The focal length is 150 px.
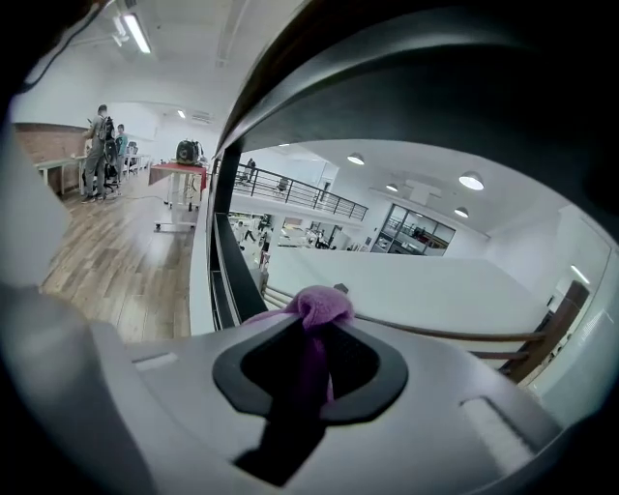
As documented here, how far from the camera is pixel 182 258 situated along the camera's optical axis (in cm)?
109.9

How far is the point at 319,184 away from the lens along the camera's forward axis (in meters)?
6.539

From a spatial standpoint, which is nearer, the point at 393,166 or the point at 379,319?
the point at 379,319

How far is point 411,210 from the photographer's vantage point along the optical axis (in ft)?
20.245

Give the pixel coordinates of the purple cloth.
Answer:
(321, 305)

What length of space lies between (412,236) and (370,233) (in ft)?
7.142

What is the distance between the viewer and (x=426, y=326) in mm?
1017

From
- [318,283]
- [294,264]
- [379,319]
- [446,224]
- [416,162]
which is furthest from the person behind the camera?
[446,224]

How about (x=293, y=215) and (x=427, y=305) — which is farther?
(x=293, y=215)

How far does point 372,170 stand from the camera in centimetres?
641.2

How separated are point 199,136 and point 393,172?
942.1cm

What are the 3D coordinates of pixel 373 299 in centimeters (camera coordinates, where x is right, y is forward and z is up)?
(67.6, 147.9, -63.3)

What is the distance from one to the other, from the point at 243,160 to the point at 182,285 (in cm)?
788.9

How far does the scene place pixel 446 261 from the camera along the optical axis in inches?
38.87

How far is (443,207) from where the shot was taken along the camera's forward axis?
181.27 inches

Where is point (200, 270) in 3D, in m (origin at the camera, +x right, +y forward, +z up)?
(-0.882, 0.974, -0.224)

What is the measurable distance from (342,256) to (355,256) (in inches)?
7.67

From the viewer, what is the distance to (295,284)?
2.605m
